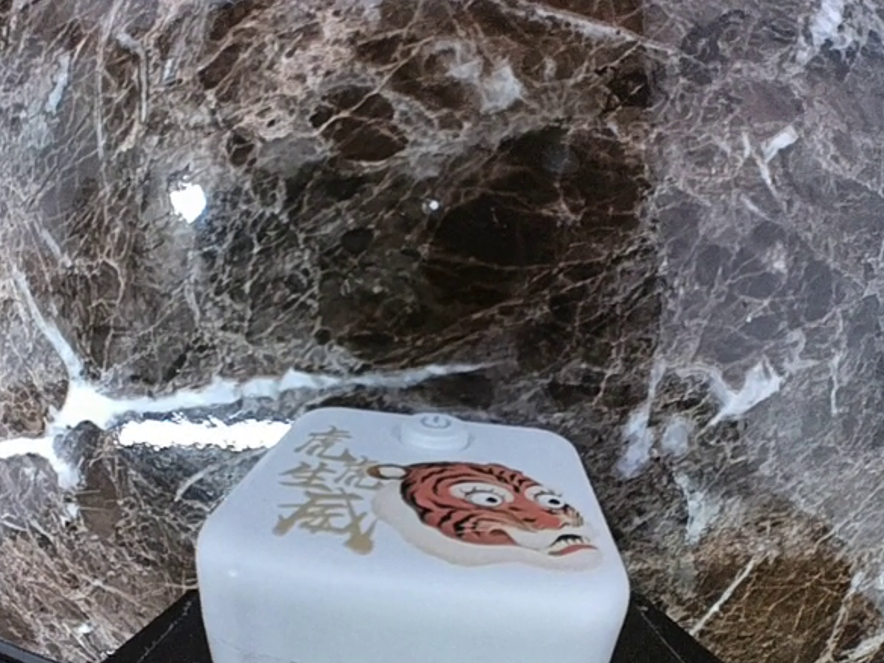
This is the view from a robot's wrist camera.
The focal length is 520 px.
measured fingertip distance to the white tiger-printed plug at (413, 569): 0.048 m
